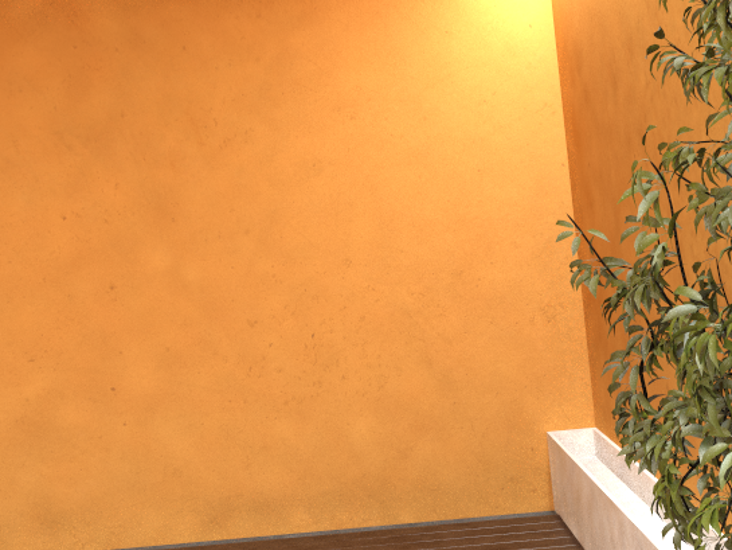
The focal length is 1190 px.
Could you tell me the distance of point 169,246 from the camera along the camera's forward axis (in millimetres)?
6130

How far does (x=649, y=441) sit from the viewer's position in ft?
10.3

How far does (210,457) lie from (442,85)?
7.42 feet

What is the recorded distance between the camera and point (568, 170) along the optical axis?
243 inches

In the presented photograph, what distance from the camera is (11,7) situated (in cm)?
604

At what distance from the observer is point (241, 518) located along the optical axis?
622 cm

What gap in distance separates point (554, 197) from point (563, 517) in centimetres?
159

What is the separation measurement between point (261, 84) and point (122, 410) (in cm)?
184

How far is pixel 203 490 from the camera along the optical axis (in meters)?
6.20

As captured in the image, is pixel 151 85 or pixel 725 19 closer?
pixel 725 19

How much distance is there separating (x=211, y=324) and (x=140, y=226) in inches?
24.7

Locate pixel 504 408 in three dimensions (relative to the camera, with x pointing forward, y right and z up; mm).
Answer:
(6221, 702, -675)

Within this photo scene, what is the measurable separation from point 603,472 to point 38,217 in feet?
10.2

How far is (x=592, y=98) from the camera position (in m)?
5.44

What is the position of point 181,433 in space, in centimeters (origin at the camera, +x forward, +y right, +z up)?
(618, -95, -82)

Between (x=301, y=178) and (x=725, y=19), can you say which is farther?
(x=301, y=178)

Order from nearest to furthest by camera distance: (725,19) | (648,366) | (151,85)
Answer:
(725,19), (648,366), (151,85)

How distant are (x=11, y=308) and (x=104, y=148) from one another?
96cm

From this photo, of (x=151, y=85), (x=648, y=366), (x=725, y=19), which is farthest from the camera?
(x=151, y=85)

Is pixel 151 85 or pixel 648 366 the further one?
pixel 151 85

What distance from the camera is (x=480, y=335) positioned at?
620 cm

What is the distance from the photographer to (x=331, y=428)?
20.3ft

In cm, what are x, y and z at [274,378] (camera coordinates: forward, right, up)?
(618, -47, -53)
